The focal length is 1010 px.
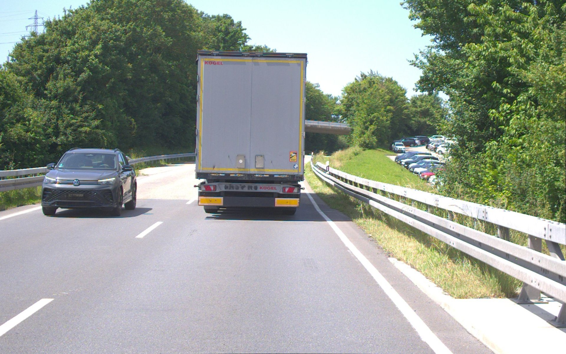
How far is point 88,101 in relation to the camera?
69908 millimetres

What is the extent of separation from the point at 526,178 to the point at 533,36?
4895 millimetres

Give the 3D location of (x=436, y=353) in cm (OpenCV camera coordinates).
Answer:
(120, 138, 778)

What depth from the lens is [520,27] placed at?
88.6 feet

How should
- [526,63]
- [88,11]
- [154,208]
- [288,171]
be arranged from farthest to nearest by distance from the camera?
[88,11]
[154,208]
[526,63]
[288,171]

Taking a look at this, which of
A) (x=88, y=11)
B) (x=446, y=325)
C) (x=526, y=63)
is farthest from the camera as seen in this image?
(x=88, y=11)

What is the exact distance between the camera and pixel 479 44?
86.9 feet

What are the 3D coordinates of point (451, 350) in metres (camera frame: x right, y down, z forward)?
(1.33, 1.37, 7.88)

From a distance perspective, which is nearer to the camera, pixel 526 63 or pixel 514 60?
pixel 526 63

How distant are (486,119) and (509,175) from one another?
3206 mm

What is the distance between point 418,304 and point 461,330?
1.56 meters

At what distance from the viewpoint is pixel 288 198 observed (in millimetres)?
23202

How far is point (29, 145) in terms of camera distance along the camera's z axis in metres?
64.1

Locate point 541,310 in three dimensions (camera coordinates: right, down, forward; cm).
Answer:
(243, 127, 943)

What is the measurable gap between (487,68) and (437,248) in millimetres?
12574

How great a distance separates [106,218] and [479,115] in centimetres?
1141

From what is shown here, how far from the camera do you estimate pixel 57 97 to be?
7039 centimetres

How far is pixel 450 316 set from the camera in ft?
31.4

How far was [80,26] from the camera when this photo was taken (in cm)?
7451

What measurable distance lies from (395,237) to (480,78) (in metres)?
10.9

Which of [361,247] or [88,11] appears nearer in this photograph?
[361,247]

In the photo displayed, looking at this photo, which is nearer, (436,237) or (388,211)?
(436,237)

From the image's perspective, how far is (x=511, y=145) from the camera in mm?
25278
